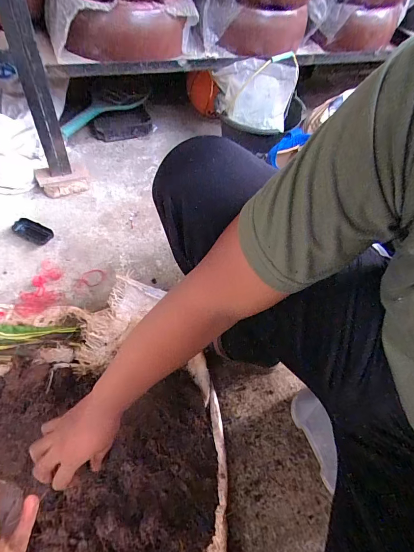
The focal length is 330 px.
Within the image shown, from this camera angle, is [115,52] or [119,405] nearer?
[119,405]

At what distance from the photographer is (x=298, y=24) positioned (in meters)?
0.911

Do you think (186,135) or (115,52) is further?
(186,135)

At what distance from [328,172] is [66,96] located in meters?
1.019

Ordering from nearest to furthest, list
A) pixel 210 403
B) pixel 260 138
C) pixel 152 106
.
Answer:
pixel 210 403 → pixel 260 138 → pixel 152 106

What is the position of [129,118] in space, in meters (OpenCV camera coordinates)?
(-0.274, -0.558, 1.170)

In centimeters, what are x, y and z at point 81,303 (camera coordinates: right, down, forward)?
(-29.7, 6.5, 78.0)

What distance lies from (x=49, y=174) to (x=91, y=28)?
1.214 ft

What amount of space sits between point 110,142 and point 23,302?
619 millimetres

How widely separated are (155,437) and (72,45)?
0.896 m

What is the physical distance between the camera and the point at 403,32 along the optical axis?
1.030 meters

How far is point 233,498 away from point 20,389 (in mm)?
447

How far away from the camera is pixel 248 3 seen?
0.825 meters

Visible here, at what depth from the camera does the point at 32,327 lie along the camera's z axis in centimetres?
73.7

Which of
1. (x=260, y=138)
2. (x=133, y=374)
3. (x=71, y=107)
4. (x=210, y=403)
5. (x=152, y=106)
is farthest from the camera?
(x=152, y=106)

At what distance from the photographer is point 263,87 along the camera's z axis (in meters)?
0.852

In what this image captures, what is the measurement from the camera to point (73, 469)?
479 mm

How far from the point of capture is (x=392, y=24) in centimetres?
101.5

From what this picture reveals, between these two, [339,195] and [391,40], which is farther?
[391,40]

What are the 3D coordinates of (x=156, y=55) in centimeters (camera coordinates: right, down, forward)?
(-13.4, -58.1, 86.9)

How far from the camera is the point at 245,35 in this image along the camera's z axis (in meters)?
0.866

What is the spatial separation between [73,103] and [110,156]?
19.3cm

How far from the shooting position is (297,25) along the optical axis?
2.996 feet
